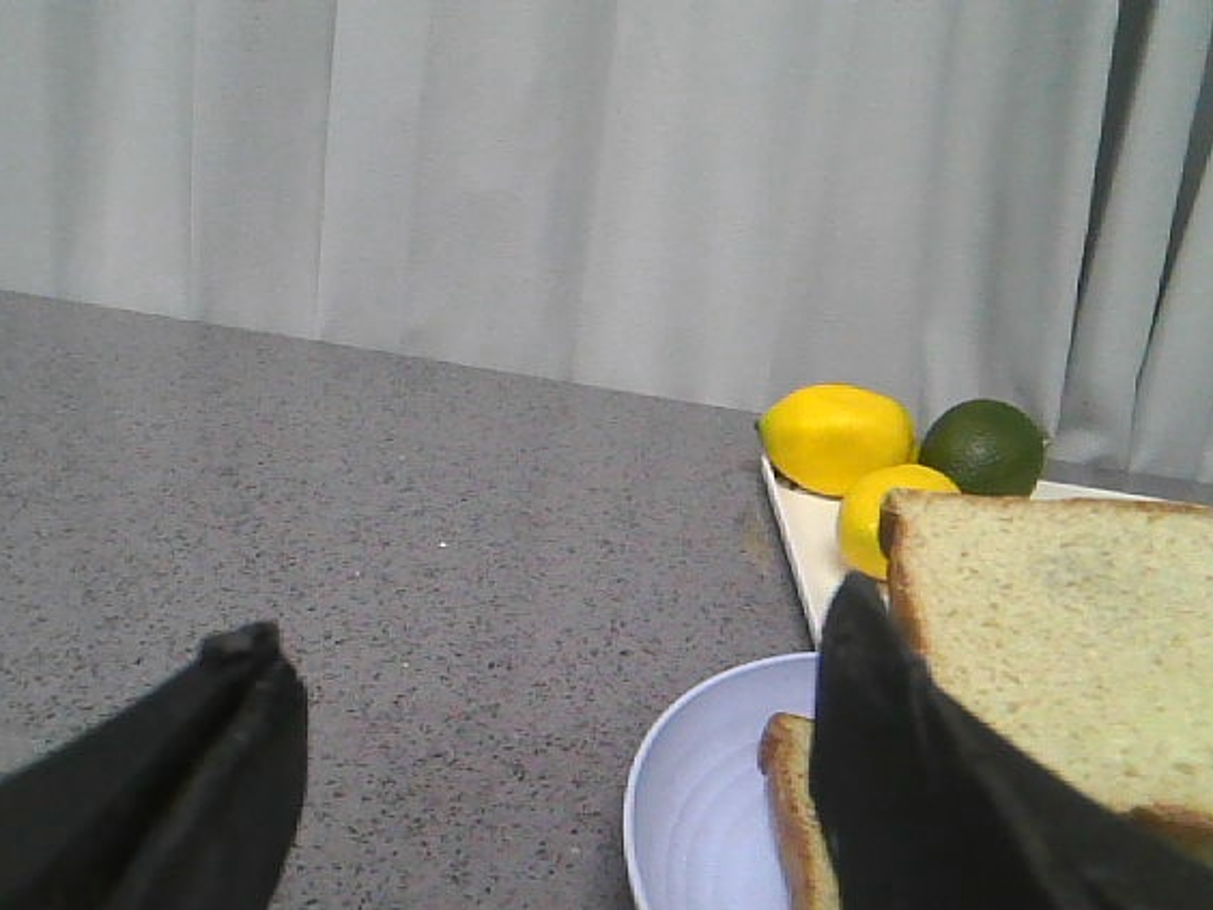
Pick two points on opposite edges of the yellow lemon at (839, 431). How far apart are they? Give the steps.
Actual size ≈ 7.9 cm
Endpoints: (772, 466), (896, 402)
Size in the image = √((896 − 772)² + (466 − 402)²) = 140 px
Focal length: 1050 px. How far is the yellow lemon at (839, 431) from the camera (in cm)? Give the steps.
Depth = focal length × actual size ÷ size in the image = 1050 × 7.9 ÷ 140 = 59.2 cm
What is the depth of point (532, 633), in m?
0.440
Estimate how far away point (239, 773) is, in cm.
9.0
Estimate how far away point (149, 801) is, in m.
0.078
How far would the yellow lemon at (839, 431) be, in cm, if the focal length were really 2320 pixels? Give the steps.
Depth = focal length × actual size ÷ size in the image = 2320 × 7.9 ÷ 140 = 130.9 cm
